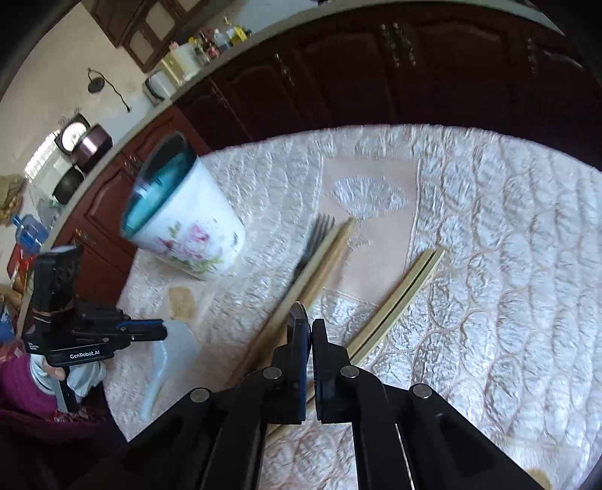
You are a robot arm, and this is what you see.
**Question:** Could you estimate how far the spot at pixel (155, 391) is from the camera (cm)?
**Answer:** 20.3 cm

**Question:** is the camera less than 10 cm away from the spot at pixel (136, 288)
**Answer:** no

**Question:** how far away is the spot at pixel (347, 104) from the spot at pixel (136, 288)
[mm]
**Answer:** 843 mm

